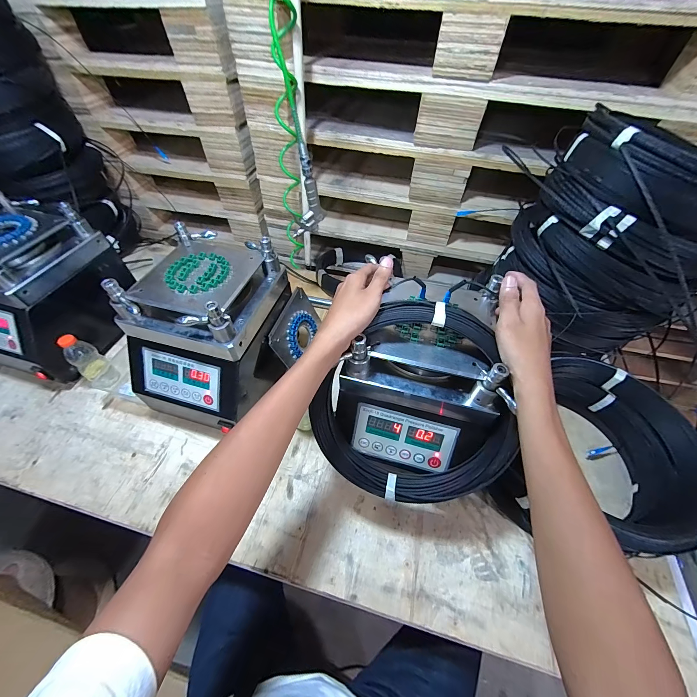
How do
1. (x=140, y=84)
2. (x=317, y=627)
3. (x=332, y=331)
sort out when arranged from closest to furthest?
(x=332, y=331), (x=140, y=84), (x=317, y=627)

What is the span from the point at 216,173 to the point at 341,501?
0.958 metres

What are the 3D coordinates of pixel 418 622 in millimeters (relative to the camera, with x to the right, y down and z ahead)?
(104, 407, 434)

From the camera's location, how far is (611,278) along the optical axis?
491 millimetres

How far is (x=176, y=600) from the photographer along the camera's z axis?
0.784 ft

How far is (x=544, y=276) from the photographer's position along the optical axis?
54.4 centimetres

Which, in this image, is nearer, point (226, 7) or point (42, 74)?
point (226, 7)

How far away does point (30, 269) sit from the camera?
57.7 cm

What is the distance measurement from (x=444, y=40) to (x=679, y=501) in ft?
2.955

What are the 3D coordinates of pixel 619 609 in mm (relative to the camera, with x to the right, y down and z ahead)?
(212, 204, 228)

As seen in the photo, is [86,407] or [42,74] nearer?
[86,407]

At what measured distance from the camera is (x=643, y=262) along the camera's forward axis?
17.24 inches

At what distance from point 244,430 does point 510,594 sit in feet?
1.594

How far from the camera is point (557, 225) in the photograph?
1.732 feet

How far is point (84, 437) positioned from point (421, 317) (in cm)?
71.2

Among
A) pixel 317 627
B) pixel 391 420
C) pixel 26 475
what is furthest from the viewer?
pixel 317 627

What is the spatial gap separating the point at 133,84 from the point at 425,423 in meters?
1.242

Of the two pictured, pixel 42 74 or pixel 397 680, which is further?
pixel 42 74

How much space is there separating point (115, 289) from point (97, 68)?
76.1cm

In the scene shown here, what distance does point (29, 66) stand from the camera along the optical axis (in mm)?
678

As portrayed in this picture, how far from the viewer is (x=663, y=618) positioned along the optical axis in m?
0.430

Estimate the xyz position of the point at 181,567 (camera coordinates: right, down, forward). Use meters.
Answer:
(-0.143, 0.187, 0.251)

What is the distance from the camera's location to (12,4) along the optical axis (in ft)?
2.186
